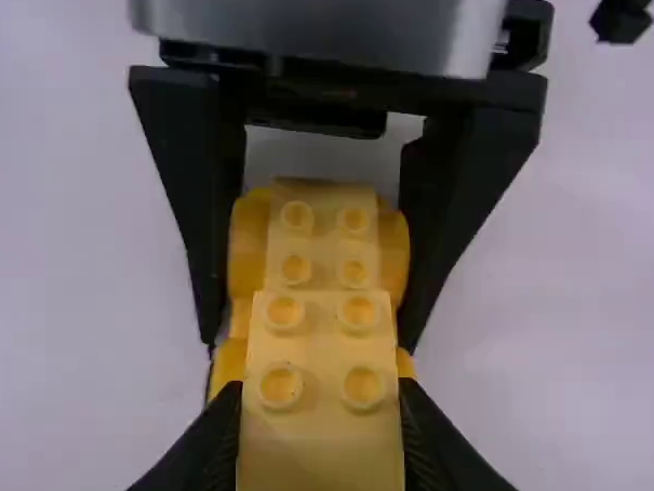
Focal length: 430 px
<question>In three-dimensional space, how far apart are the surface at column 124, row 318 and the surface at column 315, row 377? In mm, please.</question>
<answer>About 90 mm.</answer>
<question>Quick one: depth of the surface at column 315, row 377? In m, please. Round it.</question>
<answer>It's about 0.09 m away.</answer>
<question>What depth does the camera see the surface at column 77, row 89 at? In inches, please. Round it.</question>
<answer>Around 7 in.</answer>
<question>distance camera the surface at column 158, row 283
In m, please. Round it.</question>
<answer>I'd estimate 0.15 m.</answer>
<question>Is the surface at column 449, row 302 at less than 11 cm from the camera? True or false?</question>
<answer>false</answer>
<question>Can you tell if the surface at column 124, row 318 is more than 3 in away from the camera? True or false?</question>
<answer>true</answer>
